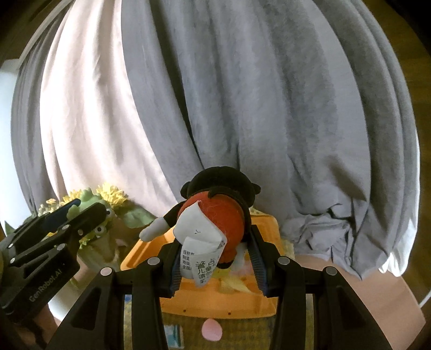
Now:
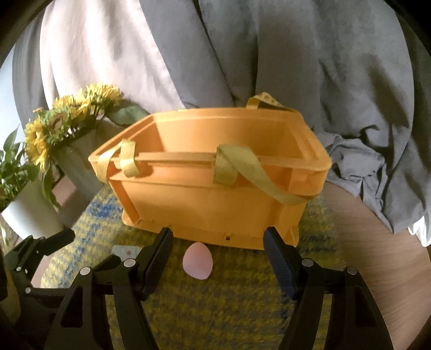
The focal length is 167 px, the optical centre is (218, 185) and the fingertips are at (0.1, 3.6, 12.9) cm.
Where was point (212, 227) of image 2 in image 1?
[218, 307]
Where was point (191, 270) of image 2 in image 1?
[208, 335]
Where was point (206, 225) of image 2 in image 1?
[213, 306]
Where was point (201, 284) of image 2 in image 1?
[216, 344]
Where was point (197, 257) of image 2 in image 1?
[210, 327]
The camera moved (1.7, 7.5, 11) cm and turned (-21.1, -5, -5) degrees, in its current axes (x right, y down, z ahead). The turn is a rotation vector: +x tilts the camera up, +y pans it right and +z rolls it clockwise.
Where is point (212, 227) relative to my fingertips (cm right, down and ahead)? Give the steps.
In image 1: (218, 307)
Lens distortion: too large to triangulate
Depth ≈ 22.1 cm
Right of the camera ≈ -0.7 cm
Down from the camera ≈ 5.8 cm
Offset = (right, down, depth) - fingertips = (-0.7, 5.8, 22.1) - (0.1, 3.6, 12.9) = (-0.8, 2.2, 9.2) cm
Between the fingers? no
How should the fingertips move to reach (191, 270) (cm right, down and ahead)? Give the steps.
In image 1: (208, 335)
Lens distortion: too large to triangulate
Depth ≈ 17.9 cm
Right of the camera ≈ -3.2 cm
Down from the camera ≈ 10.2 cm
Offset = (right, down, depth) - fingertips = (-3.2, 10.2, 17.9) - (0.1, 3.6, 12.9) = (-3.3, 6.6, 5.0) cm
Between the fingers? no
